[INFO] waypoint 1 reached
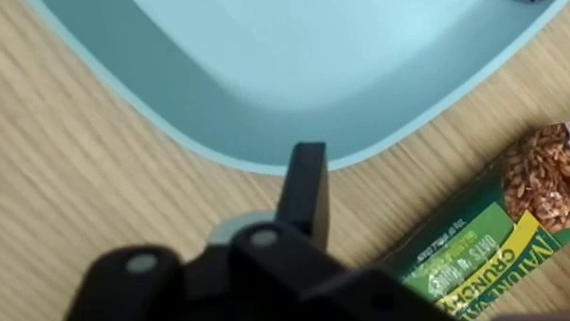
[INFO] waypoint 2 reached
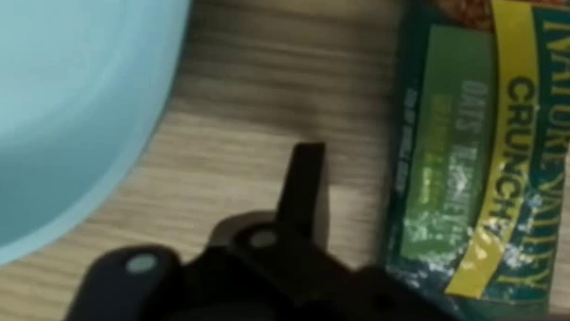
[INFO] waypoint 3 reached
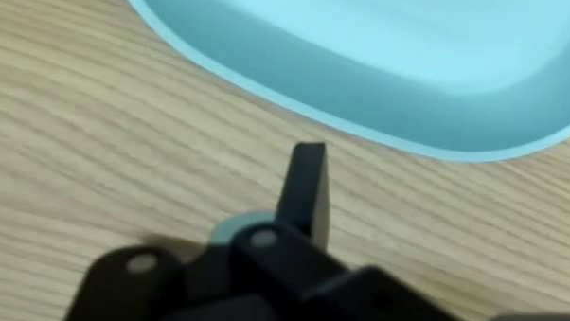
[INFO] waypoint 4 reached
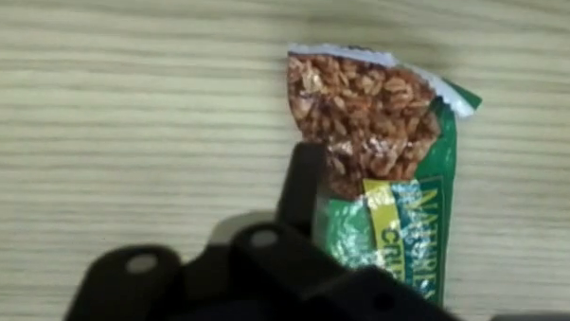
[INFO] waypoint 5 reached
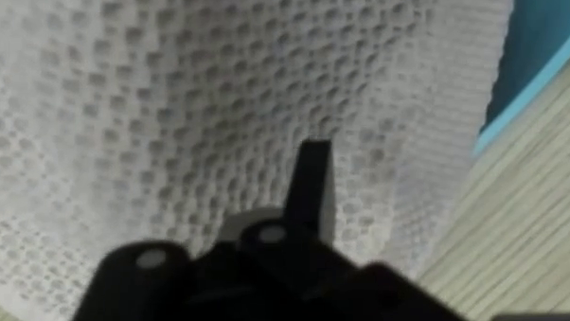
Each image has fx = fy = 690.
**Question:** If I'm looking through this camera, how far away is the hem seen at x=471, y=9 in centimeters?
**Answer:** 15.3 centimetres

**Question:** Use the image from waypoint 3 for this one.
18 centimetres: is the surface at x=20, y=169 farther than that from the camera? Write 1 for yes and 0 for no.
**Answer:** 1

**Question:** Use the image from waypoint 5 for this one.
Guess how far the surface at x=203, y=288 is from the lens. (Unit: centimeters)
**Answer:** 11.5 centimetres

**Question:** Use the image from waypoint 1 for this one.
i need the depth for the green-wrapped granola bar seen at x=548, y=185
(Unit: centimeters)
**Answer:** 25.2 centimetres

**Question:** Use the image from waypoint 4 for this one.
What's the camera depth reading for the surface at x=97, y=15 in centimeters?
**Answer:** 21.1 centimetres

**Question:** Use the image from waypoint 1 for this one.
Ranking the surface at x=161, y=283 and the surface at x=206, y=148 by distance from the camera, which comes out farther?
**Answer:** the surface at x=206, y=148

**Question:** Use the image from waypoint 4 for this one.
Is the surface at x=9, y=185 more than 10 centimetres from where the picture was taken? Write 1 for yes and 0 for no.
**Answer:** 1

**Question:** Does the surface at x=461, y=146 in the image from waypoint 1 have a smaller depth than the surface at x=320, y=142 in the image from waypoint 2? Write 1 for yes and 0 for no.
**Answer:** 0

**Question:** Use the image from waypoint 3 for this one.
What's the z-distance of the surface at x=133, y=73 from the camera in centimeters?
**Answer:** 24.6 centimetres

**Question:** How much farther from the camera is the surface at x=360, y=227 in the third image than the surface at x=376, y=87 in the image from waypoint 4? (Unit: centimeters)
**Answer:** 7.1 centimetres

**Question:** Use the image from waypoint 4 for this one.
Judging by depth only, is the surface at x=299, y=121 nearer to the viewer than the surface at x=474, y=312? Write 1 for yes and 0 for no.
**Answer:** 1

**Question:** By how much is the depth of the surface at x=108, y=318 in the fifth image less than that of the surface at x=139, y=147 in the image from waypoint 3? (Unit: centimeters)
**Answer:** 15.5 centimetres

